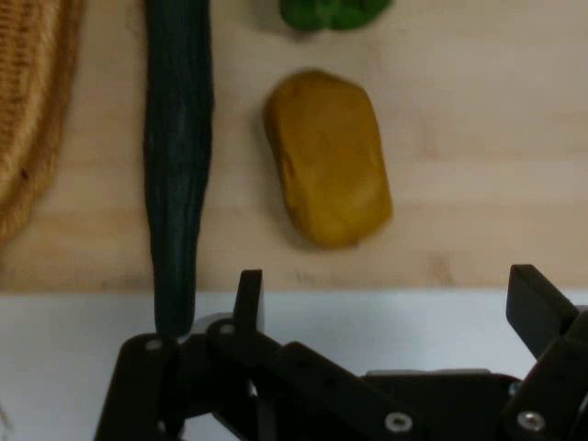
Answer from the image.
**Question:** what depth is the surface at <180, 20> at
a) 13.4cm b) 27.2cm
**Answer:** b)

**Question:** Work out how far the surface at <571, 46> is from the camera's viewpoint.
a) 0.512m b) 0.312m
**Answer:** b)

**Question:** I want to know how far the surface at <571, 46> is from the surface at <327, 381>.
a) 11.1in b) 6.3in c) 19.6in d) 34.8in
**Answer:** a)

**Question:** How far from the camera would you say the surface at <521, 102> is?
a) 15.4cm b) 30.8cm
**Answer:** b)

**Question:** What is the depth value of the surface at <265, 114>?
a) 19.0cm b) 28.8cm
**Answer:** b)

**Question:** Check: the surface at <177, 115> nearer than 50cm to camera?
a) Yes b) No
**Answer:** a)

